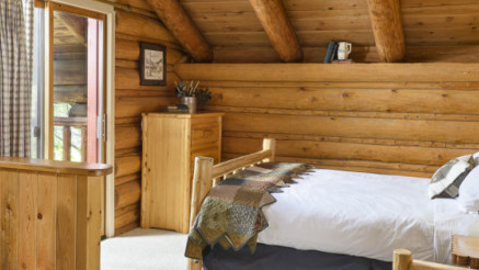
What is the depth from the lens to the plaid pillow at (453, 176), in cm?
380.5
